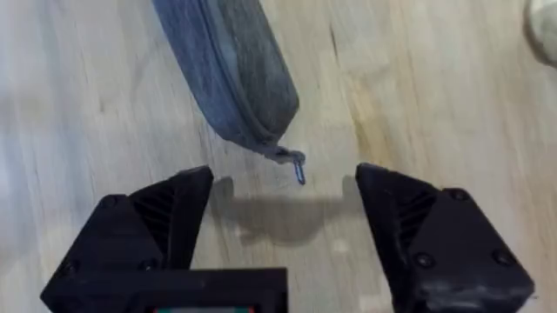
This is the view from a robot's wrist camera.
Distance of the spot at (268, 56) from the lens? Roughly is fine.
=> Approx. 22 centimetres
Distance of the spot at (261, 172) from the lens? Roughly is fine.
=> Approx. 28 centimetres
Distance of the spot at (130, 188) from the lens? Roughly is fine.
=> Approx. 27 centimetres
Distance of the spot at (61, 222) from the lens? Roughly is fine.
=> Approx. 27 centimetres
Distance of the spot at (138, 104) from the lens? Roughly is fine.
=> Approx. 28 centimetres
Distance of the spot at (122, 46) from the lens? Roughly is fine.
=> Approx. 28 centimetres
